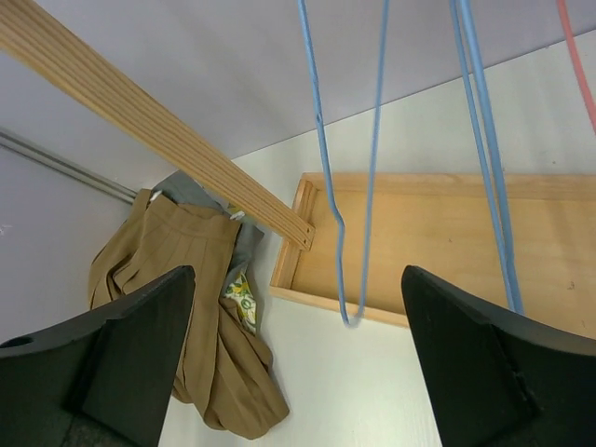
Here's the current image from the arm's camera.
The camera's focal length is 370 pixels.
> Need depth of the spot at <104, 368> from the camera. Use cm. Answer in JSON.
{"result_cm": 8.2}
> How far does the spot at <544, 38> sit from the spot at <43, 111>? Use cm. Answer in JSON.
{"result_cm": 92.9}
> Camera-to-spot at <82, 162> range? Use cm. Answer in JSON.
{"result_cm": 88.7}
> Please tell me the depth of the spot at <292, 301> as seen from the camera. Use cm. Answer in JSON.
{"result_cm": 62.9}
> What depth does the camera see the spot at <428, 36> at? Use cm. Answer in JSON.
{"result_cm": 58.4}
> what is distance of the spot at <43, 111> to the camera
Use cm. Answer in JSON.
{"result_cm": 72.1}
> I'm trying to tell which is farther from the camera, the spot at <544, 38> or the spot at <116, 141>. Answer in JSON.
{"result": "spot at <116, 141>"}
